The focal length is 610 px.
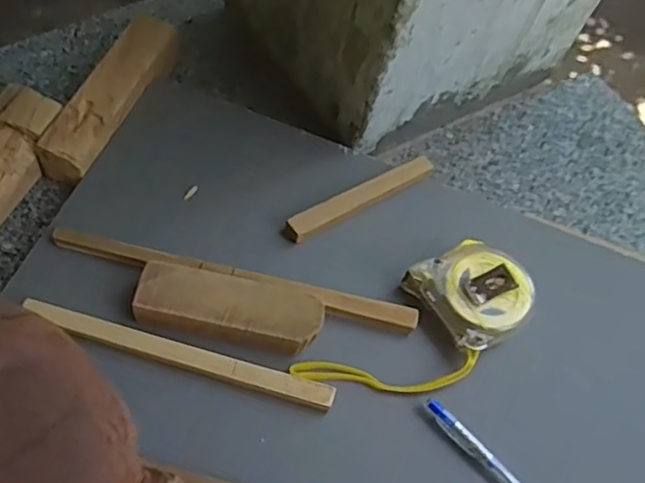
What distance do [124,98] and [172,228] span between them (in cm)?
12.0

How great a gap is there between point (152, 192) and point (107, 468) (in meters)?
0.367

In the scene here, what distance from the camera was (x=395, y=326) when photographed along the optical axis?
420mm

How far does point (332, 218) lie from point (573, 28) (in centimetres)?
25.4

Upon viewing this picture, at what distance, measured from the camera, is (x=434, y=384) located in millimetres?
404

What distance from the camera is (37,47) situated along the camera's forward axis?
21.18 inches

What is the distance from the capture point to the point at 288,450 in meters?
0.375

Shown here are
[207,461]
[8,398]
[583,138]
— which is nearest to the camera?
[8,398]

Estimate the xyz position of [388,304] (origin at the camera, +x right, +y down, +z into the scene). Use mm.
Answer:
(42, 44, 420)

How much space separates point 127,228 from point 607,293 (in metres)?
0.348

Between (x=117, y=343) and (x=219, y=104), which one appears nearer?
(x=117, y=343)

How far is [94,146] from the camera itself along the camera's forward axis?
1.483ft

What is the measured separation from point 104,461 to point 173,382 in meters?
0.279

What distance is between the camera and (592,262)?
487 mm

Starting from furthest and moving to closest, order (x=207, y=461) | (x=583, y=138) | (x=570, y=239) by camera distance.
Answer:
(x=583, y=138) > (x=570, y=239) > (x=207, y=461)

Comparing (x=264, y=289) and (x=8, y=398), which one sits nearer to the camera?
(x=8, y=398)

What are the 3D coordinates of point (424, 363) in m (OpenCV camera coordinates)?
(0.066, 0.083, 0.418)

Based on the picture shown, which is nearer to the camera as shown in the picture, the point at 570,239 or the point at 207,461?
the point at 207,461

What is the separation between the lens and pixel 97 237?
0.417 meters

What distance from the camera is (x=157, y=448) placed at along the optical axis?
355mm

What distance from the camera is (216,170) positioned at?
0.476 m

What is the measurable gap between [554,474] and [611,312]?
0.418 ft

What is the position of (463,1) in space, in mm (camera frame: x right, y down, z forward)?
(84, -148, 423)
